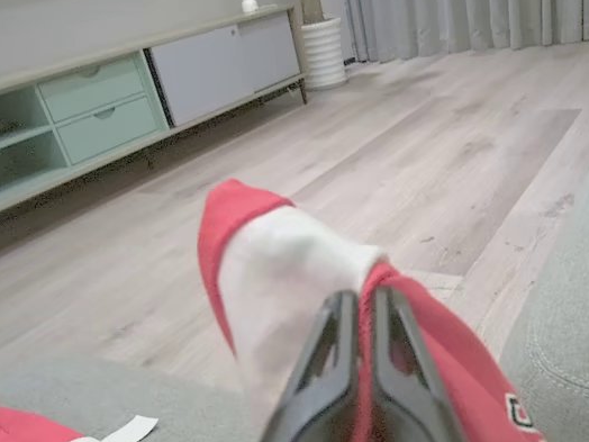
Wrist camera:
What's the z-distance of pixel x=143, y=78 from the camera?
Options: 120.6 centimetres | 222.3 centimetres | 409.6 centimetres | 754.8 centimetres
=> 222.3 centimetres
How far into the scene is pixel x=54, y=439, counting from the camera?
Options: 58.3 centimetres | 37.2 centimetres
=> 37.2 centimetres
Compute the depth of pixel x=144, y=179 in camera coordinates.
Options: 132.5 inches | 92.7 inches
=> 92.7 inches
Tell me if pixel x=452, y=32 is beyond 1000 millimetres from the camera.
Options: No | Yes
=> Yes
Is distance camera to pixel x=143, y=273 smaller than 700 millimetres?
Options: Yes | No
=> No
